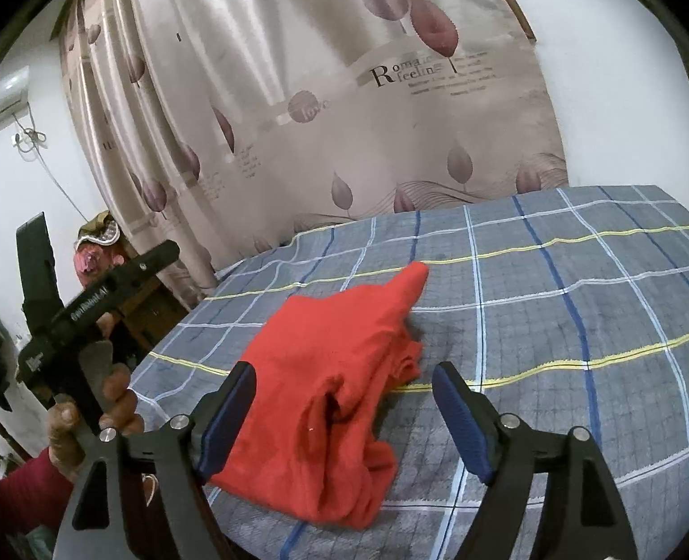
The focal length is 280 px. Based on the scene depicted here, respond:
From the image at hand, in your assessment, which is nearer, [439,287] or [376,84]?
[439,287]

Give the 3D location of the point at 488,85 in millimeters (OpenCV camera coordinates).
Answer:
(264, -363, 364)

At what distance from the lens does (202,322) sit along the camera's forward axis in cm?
55.2

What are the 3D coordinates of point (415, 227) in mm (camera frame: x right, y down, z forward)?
(139, -102, 519)

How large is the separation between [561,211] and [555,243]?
0.389 feet

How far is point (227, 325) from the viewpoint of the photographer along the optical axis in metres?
0.484

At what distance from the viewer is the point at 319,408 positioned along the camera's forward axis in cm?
15.8

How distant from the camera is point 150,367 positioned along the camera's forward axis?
45.1 centimetres

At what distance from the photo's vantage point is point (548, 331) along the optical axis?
0.204 metres

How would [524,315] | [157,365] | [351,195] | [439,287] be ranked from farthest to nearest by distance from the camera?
[351,195], [157,365], [439,287], [524,315]

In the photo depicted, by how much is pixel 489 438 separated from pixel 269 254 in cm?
74.6

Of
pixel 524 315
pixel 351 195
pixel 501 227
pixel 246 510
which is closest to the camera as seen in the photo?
pixel 246 510

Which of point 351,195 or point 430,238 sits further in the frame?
point 351,195

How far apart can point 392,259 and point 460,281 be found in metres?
0.143

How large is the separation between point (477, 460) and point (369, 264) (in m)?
0.416

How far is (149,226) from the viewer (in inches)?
35.60

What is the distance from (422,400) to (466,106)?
0.490m

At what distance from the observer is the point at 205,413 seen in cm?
7.2

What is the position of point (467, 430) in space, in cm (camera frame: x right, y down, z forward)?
(3.9, 4.7, 7.2)

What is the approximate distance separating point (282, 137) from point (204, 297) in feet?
2.316

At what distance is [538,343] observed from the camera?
198 mm

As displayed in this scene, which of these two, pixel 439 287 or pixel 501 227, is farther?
pixel 501 227

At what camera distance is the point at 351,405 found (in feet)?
0.538
